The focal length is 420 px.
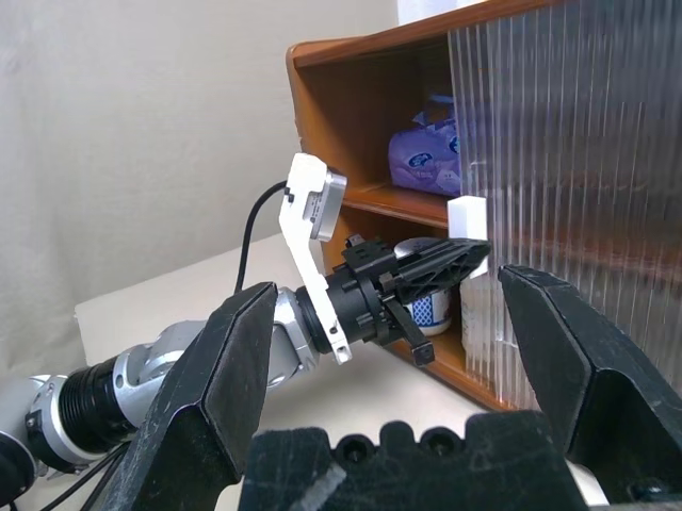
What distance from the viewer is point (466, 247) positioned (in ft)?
0.821

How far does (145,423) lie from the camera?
66mm

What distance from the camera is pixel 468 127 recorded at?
9.90 inches

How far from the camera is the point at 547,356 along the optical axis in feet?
0.267

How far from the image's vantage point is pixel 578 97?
0.203 metres

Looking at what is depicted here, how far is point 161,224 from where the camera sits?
710 millimetres

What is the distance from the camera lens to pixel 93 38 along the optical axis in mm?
585

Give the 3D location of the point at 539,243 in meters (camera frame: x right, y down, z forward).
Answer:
(0.120, -0.007, 0.246)

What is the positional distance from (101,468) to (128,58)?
578 millimetres

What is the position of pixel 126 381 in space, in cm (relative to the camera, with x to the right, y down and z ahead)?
(-12.9, 7.8, 25.5)

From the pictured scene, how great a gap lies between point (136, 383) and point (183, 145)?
0.529m

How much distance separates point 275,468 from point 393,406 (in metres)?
0.283

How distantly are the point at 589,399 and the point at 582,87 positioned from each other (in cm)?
18.6

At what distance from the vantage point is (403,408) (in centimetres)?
31.9

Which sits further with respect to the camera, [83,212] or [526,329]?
[83,212]

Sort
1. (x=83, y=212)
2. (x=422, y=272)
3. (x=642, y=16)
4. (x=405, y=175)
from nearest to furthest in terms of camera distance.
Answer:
1. (x=642, y=16)
2. (x=422, y=272)
3. (x=405, y=175)
4. (x=83, y=212)

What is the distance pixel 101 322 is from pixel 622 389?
637mm

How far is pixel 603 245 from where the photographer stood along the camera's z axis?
0.223 meters

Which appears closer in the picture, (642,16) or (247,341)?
(247,341)

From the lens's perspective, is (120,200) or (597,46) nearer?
(597,46)

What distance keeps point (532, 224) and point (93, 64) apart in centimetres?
63.5

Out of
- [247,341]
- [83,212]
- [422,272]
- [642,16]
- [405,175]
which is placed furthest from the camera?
[83,212]

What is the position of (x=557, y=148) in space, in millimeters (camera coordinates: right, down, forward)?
(117, -56, 218)
